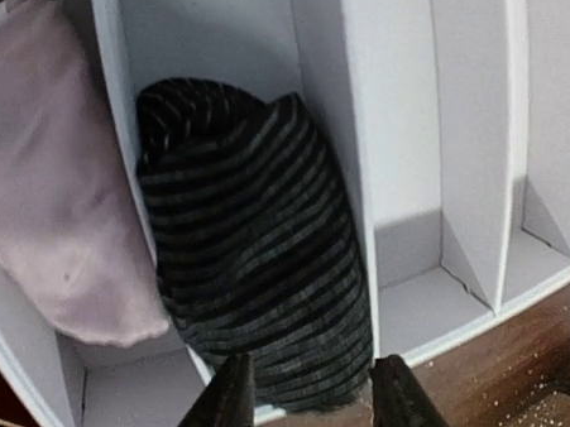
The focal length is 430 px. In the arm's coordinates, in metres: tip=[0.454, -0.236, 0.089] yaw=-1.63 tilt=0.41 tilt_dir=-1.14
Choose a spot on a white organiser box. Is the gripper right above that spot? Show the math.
White organiser box: at (469, 5)
Going straight down, the gripper lands at: (287, 327)
Error right in the image: about 0.078 m
Error up in the image: about 0.092 m
Image right, in the arm's axes = (cos(yaw), sin(yaw)) = (cos(-1.63), sin(-1.63)) = (-0.059, -0.998)
Image up, in the arm's axes = (-sin(yaw), cos(yaw)) = (0.998, -0.059)
Move = error right * image right + error up * image up = 0.078 * (-0.059, -0.998) + 0.092 * (0.998, -0.059) = (0.087, -0.083) m
New position = tip + move = (0.454, -0.236) + (0.087, -0.083) = (0.541, -0.319) m
Distance to move = sqrt(0.087^2 + (-0.083)^2) = 0.120 m
Lined up (within 0.02 m)? 0.120 >= 0.02, so no
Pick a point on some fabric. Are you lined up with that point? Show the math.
Fabric: at (262, 269)
Going straight down, the gripper lands at: (287, 327)
Error right in the image: about -0.004 m
Error up in the image: about 0.017 m
Image right, in the arm's axes = (cos(yaw), sin(yaw)) = (cos(-1.63), sin(-1.63)) = (-0.059, -0.998)
Image up, in the arm's axes = (-sin(yaw), cos(yaw)) = (0.998, -0.059)
Move = error right * image right + error up * image up = -0.004 * (-0.059, -0.998) + 0.017 * (0.998, -0.059) = (0.017, 0.003) m
New position = tip + move = (0.454, -0.236) + (0.017, 0.003) = (0.471, -0.233) m
Distance to move = sqrt(0.017^2 + 0.003^2) = 0.017 m
Lined up (within 0.02 m)? 0.017 < 0.02, so yes
